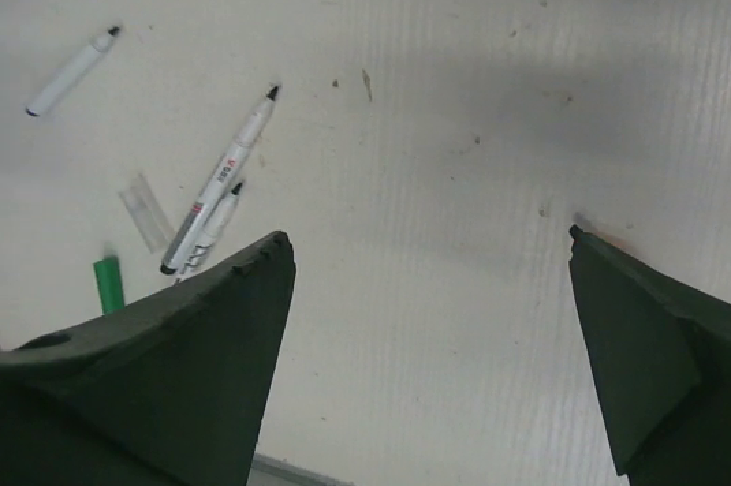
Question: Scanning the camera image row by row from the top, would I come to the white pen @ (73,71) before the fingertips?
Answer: Yes

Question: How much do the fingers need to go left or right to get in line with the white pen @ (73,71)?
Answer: Left by 0.201 m

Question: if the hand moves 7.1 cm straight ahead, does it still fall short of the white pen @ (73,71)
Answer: Yes

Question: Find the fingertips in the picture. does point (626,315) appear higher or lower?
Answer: Lower

